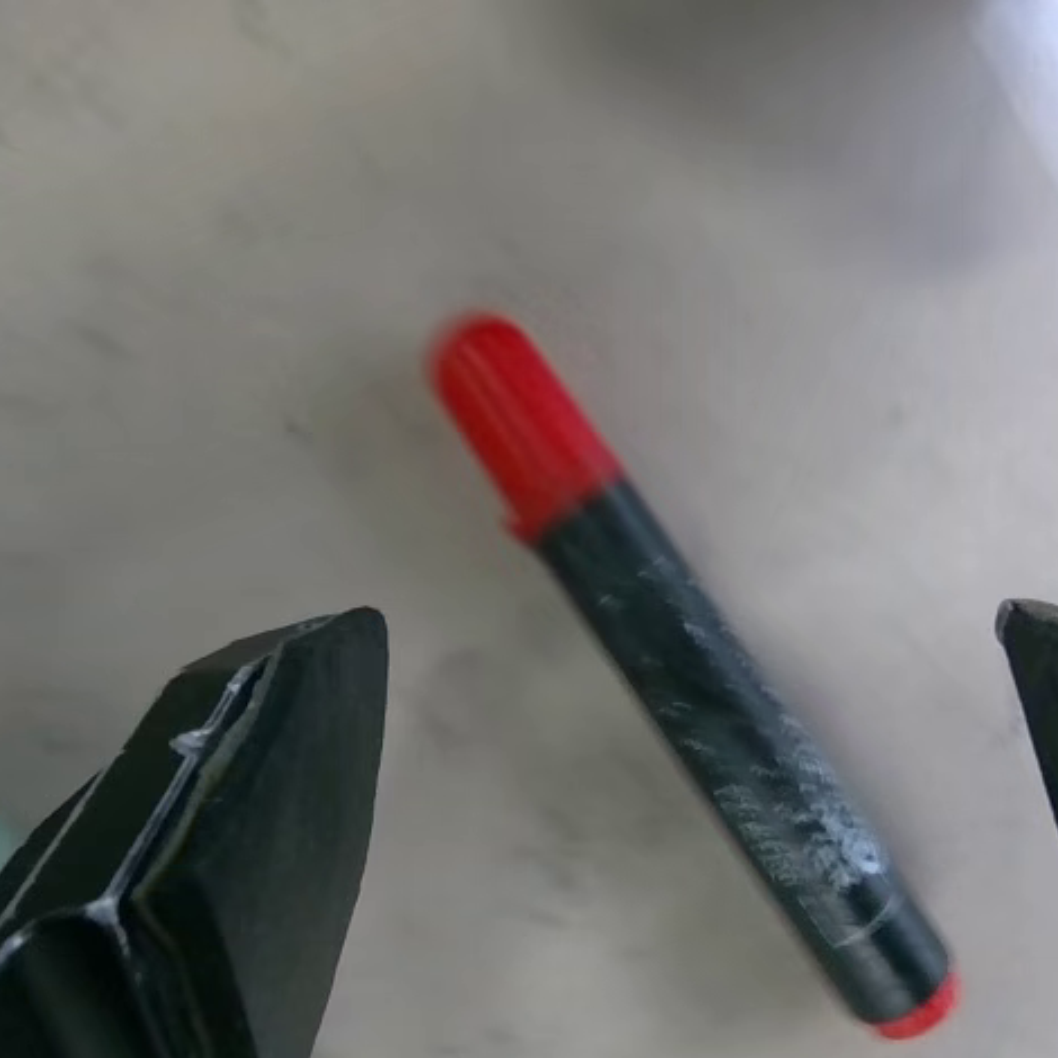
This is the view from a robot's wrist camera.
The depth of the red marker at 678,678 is 11.9 centimetres.
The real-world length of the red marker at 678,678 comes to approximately 11.8 centimetres.
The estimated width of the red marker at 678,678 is 1.6 centimetres.
